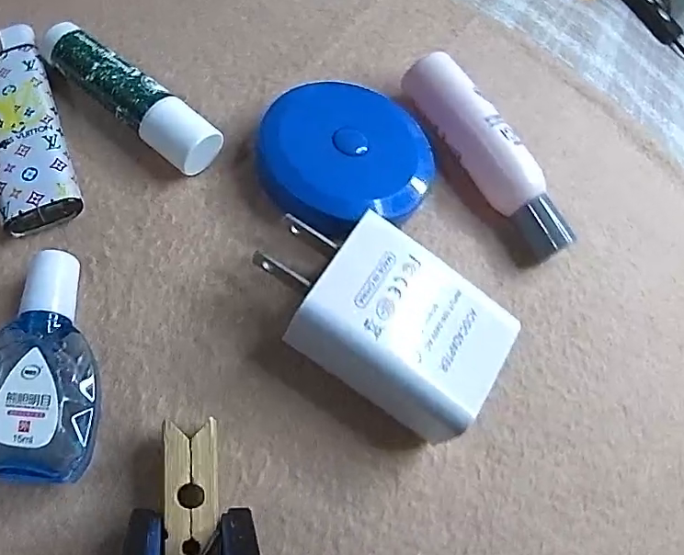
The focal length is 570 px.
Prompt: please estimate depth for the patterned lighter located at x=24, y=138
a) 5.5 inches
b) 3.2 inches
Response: a) 5.5 inches

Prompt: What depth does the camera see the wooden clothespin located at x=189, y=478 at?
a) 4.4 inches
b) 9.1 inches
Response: a) 4.4 inches

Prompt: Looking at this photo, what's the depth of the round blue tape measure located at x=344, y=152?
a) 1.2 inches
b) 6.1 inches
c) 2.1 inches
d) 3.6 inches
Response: b) 6.1 inches

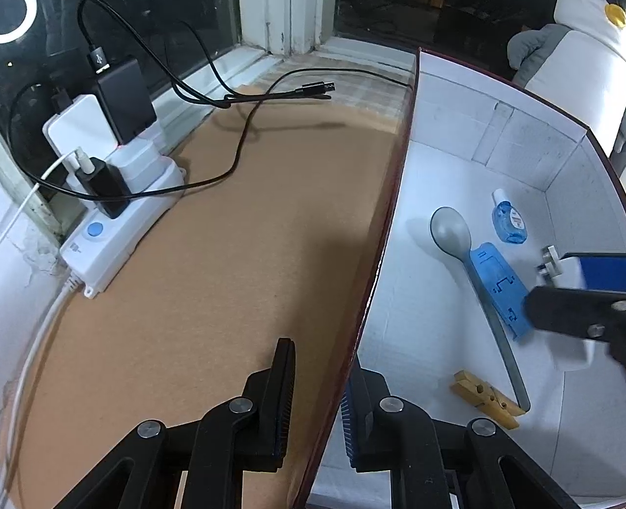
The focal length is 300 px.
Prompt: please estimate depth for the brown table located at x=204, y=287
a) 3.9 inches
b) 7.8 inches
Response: b) 7.8 inches

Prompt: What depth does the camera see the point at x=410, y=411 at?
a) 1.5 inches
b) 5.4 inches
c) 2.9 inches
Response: c) 2.9 inches

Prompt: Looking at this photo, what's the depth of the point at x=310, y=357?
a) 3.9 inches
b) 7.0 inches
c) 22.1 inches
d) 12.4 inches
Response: b) 7.0 inches

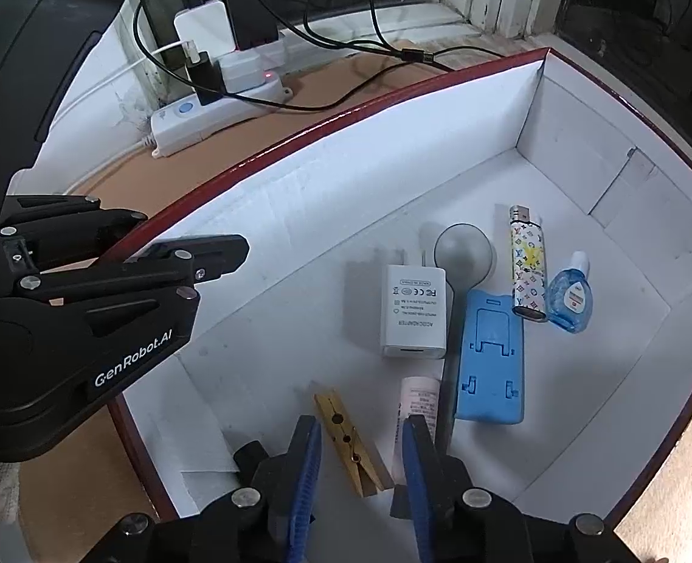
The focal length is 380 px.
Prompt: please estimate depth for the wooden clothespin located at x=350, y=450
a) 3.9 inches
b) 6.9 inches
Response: b) 6.9 inches

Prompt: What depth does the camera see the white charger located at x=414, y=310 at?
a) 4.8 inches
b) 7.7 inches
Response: b) 7.7 inches

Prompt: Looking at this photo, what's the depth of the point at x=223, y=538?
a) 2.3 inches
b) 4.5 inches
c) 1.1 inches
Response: a) 2.3 inches

